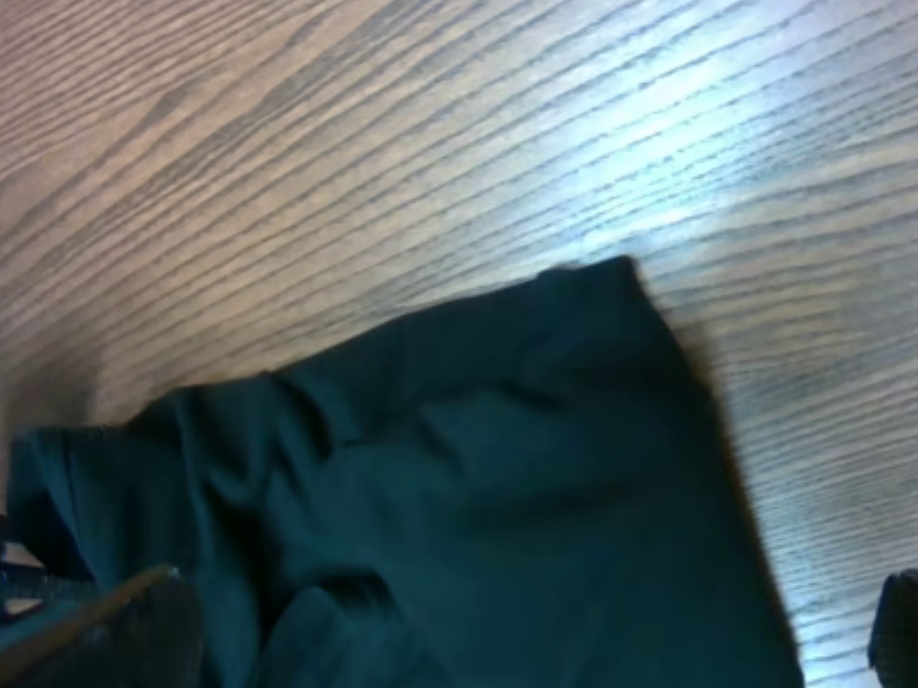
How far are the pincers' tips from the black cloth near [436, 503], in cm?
16.5 cm

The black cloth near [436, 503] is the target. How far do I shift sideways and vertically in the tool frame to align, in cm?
3.6 cm to the left, 8.6 cm down

